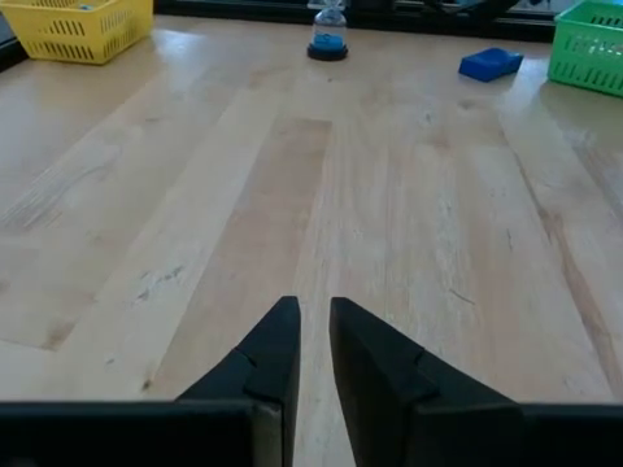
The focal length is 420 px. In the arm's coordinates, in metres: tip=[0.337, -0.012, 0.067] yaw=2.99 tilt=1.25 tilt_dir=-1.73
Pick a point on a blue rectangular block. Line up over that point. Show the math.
Blue rectangular block: at (496, 62)
Spot straight below the gripper: (293, 446)
Offset right in the image ~ 0.215 m
Offset up in the image ~ 0.367 m
Image right, in the arm's axes = (cos(yaw), sin(yaw)) = (cos(2.99), sin(2.99)) = (-0.989, 0.151)
Image up, in the arm's axes = (-sin(yaw), cos(yaw)) = (-0.151, -0.989)
Move = offset right * image right + offset up * image up = 0.215 * (-0.989, 0.151) + 0.367 * (-0.151, -0.989) = (-0.268, -0.330) m
Goal = tip + move = (0.337, -0.012) + (-0.268, -0.330) = (0.069, -0.342) m
Distance to move = sqrt((-0.268)**2 + (-0.330)**2) = 0.425 m
Lined up before the move (within 0.02 m)? 0.425 >= 0.02, so no
